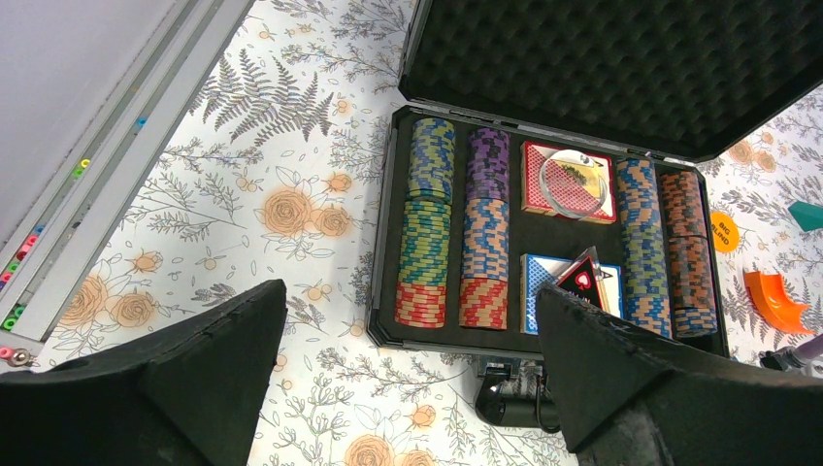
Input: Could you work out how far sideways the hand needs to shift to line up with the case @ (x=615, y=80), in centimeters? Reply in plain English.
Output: I need to move sideways to line up with the case @ (x=615, y=80), and the move is 18.1 centimeters right.
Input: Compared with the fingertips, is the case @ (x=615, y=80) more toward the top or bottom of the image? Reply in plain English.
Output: The case @ (x=615, y=80) is closer to the top edge than the fingertips.
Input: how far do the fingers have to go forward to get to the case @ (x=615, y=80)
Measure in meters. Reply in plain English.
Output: Ignoring sideways offset, the case @ (x=615, y=80) is ahead of the fingertips along the gripper's pointing direction by 0.261 meters.
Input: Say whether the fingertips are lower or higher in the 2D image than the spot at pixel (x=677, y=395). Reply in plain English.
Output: In the 2D image, the fingertips appear higher than the spot at pixel (x=677, y=395).
